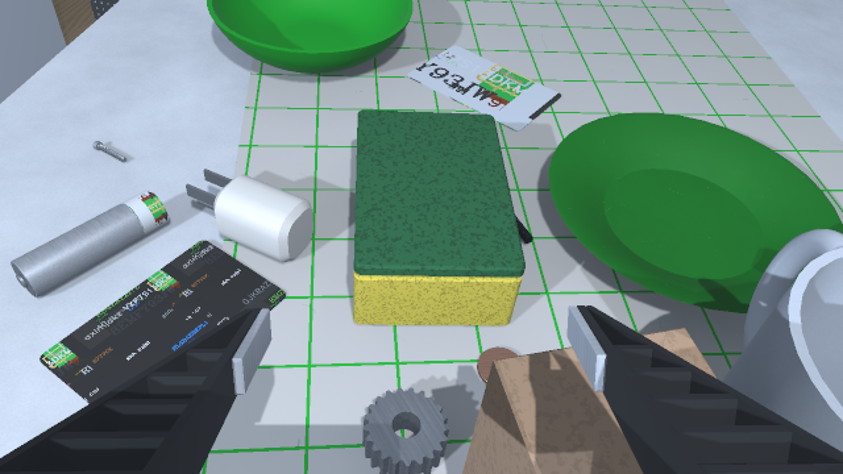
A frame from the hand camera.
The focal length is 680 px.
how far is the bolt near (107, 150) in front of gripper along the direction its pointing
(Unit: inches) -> 8.5 in
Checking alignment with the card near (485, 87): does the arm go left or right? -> right
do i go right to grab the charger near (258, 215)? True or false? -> false
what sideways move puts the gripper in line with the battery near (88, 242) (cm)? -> left: 14.3 cm
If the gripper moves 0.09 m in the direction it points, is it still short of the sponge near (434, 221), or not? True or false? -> true
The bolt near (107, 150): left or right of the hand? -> left
